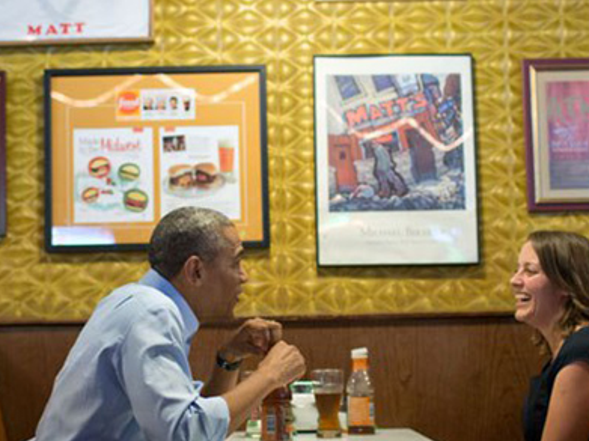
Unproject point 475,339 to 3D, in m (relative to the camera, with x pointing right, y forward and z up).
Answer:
(0.62, 3.40, -0.41)

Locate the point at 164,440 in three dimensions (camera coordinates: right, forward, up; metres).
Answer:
(-0.29, 2.17, -0.49)

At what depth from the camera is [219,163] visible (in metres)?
3.59

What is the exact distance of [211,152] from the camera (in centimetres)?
360

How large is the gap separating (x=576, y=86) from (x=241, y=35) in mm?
1244

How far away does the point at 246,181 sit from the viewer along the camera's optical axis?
141 inches

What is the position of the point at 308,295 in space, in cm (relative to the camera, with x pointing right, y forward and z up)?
(5, 355, -27)

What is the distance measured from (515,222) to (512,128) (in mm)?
346

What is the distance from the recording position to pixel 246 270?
355 cm

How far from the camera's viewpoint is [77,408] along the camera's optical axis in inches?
91.8

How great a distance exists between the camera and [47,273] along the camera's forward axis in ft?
11.7

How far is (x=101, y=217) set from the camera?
357 centimetres

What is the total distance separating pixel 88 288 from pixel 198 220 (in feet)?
3.61

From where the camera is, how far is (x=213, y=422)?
2.20 metres

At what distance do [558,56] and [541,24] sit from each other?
13 centimetres

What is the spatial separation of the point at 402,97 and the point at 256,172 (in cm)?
60

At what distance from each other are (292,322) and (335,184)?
0.54 m

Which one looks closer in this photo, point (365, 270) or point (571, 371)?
point (571, 371)

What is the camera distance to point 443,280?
358 cm

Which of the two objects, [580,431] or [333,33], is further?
[333,33]

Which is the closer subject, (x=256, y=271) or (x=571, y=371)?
(x=571, y=371)
